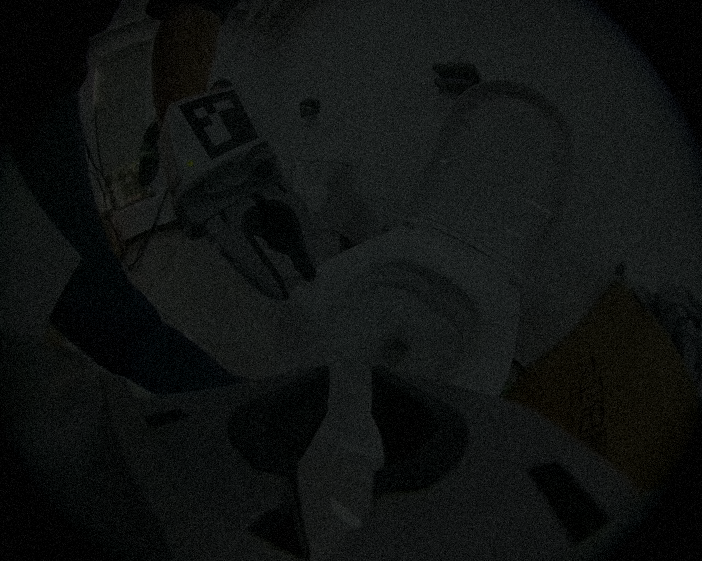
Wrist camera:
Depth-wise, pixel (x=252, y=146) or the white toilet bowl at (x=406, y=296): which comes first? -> pixel (x=252, y=146)
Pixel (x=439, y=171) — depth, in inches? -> roughly 16 inches
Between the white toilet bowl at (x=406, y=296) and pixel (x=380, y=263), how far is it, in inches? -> roughly 6 inches
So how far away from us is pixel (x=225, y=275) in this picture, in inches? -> roughly 34 inches
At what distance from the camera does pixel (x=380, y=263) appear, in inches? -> roughly 14 inches
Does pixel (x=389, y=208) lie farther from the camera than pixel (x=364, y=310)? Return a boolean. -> true
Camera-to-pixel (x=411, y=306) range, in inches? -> roughly 18 inches
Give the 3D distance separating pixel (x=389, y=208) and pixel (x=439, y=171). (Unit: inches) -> roughly 18 inches
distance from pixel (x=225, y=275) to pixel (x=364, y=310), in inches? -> roughly 37 inches
